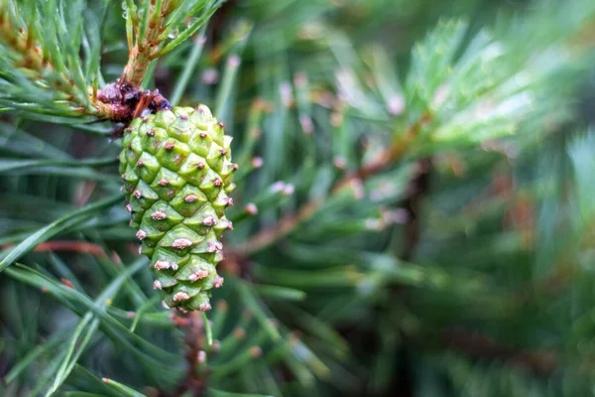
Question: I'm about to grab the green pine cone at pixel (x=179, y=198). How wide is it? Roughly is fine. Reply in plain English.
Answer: Around 0.02 meters, I'd say.

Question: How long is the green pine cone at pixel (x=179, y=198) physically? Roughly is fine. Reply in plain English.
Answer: Probably 0.04 meters.

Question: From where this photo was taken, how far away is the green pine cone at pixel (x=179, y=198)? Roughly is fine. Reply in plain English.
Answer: Roughly 0.19 meters from the viewpoint.

